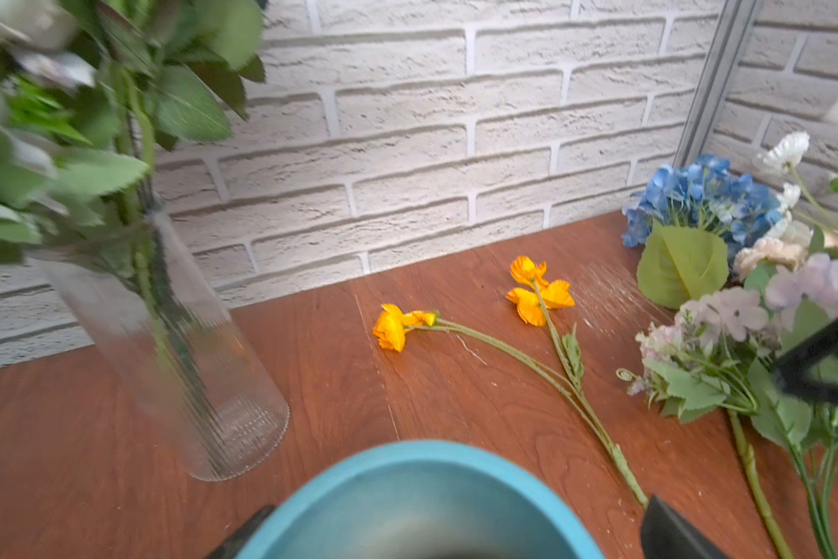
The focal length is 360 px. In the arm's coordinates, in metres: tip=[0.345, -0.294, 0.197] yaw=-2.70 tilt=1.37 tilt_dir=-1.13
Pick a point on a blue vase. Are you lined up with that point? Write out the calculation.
Blue vase: at (415, 461)
Spot straight below the gripper: (465, 514)
Error right in the picture ≈ -0.011 m
Error up in the picture ≈ 0.001 m
Picture right, in the arm's axes = (cos(yaw), sin(yaw)) = (cos(-2.70), sin(-2.70)) = (-0.904, -0.427)
Picture up, in the arm's axes = (-sin(yaw), cos(yaw)) = (0.427, -0.904)
Move = error right · picture right + error up · picture up = -0.011 · (-0.904, -0.427) + 0.001 · (0.427, -0.904) = (0.010, 0.004) m
New position = tip + move = (0.345, -0.294) + (0.010, 0.004) = (0.355, -0.290) m
Distance to move = √(0.010² + 0.004²) = 0.011 m
Lined up (within 0.02 m)? 0.011 < 0.02, so yes
